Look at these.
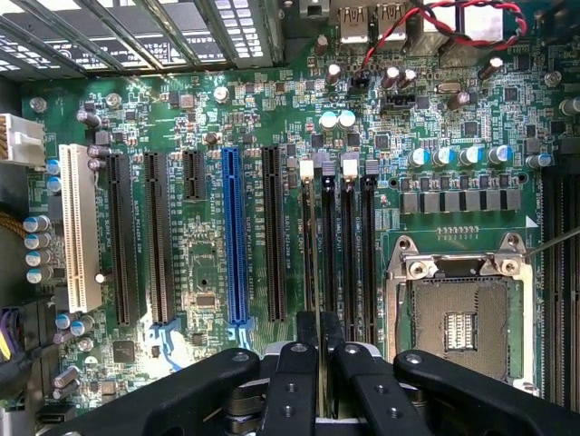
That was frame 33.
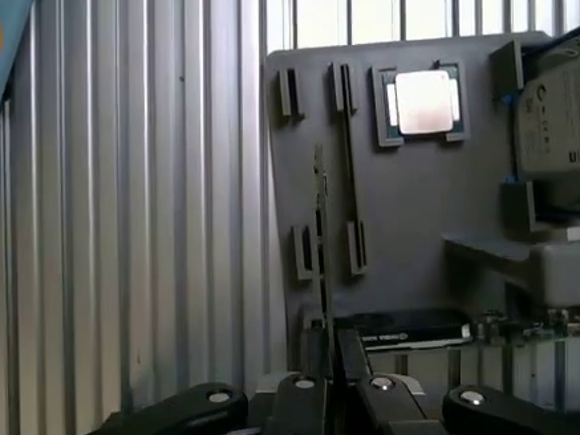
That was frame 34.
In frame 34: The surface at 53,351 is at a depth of 37.2 centimetres.
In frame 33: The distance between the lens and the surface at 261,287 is 19.4 centimetres.
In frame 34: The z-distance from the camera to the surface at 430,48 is 37.0 centimetres.
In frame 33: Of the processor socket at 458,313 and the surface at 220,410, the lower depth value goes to the surface at 220,410.
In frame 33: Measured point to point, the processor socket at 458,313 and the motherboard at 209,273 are 13.5 centimetres apart.
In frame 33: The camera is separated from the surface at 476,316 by 18.8 centimetres.
